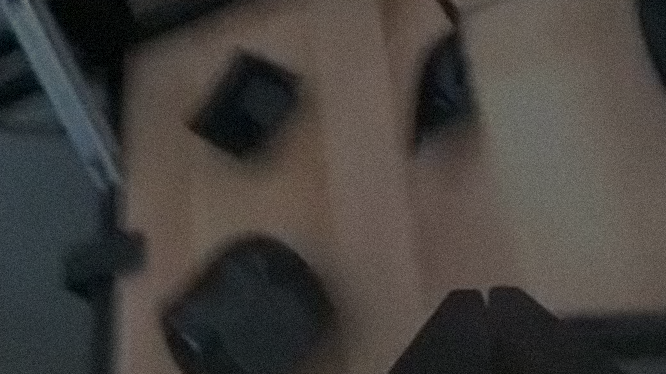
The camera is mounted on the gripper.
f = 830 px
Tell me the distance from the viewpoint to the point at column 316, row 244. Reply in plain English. Estimated at 458 millimeters.
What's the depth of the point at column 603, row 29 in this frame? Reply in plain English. About 249 millimeters.
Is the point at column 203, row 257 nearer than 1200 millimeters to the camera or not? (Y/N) Y
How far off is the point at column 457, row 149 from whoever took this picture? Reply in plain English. I'd estimate 438 millimeters.
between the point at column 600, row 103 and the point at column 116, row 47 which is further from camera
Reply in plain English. The point at column 116, row 47 is the farther one.
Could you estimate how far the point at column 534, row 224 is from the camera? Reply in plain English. Roughly 231 millimeters from the viewpoint.
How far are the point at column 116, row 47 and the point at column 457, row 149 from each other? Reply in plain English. It's about 288 millimeters.
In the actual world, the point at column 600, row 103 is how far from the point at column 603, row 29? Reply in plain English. About 27 millimeters apart.
